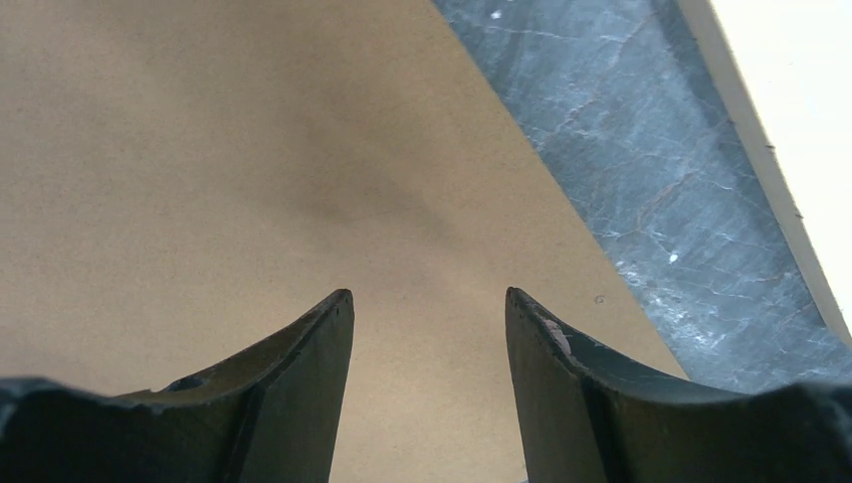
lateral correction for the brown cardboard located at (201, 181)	left: 9.0 centimetres
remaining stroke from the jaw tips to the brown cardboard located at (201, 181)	4.8 centimetres
